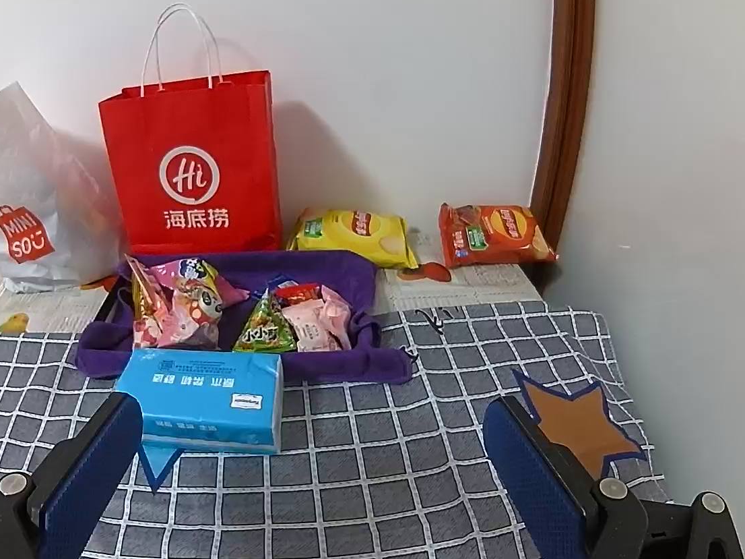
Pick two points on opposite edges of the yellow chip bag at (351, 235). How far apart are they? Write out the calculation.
Real size ≈ 16.7 cm
Edges: (296, 228), (407, 244)
Size in the image = √((407 - 296)² + (244 - 228)²) = 112 px
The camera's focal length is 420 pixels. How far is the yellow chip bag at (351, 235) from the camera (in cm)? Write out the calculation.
Distance = focal length × real size / size in the image = 420 × 16.7 / 112 = 62.6 cm
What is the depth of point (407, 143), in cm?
63.0
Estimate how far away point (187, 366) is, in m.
0.371
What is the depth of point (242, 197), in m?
0.539
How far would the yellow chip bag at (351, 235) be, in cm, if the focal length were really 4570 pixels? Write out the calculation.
Distance = focal length × real size / size in the image = 4570 × 16.7 / 112 = 681.4 cm
